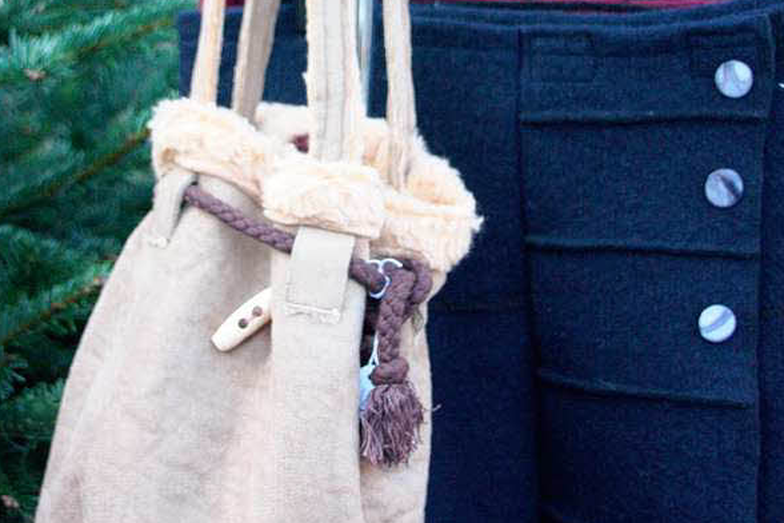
**How much is the distance from the spot at pixel <704, 392> to the braided cord tassel at pixel <392, 372> (millimeters)?**
228

**How much is the distance from the spot at pixel <710, 422> to the spot at pixel <659, 324> (millimeters)?**
65

**Check whether the distance from the camera to the braided cord tassel is below 2000 mm. Yes or no?**
Yes.

